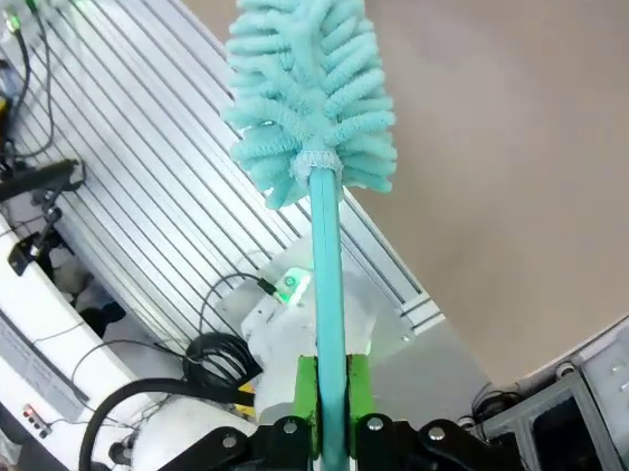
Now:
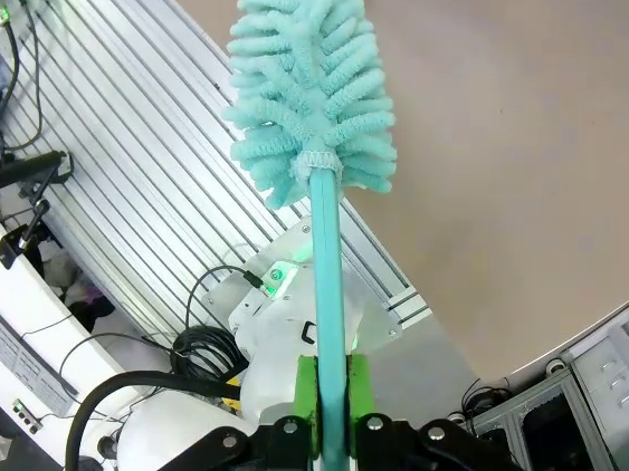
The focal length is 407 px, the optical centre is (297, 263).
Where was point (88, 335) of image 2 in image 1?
[101, 342]
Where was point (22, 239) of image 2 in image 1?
[34, 246]
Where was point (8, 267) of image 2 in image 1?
[20, 274]
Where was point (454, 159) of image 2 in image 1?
[466, 165]
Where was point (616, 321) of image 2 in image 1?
[625, 324]
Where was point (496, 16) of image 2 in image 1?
[506, 23]
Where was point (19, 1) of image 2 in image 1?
[30, 9]
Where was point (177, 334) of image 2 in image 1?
[189, 340]
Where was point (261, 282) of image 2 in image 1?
[275, 289]
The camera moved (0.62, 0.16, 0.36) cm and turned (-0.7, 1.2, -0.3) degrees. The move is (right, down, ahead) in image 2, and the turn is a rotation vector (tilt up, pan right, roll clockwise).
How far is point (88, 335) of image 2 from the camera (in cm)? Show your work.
Match in image 1: (101, 342)
Lens distortion: too large to triangulate
Estimated depth ≈ 67.7 cm
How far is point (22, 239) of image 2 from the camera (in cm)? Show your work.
Match in image 1: (34, 246)
Lens distortion: too large to triangulate
Estimated depth ≈ 61.5 cm
